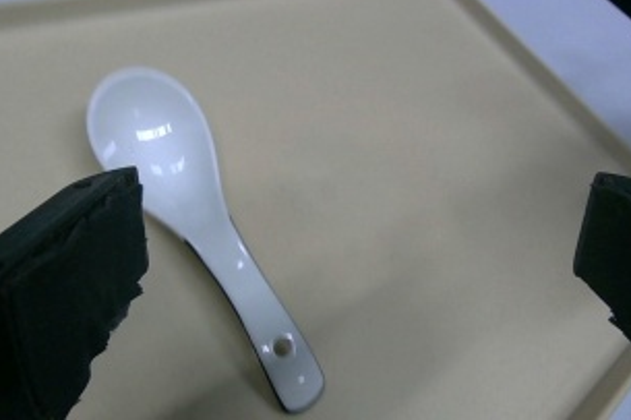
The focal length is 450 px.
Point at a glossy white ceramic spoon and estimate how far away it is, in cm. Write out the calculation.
Pixel: (201, 224)
Opposite edges: (106, 77), (312, 350)
Apparent size = √((312 − 106)² + (350 − 77)²) = 342 px
Physical size ≈ 12.7 cm
Distance from the camera = focal length × physical size / apparent size = 450 × 12.7 / 342 = 16.7 cm
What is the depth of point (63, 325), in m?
0.064
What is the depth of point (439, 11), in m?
0.316
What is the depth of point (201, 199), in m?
0.172
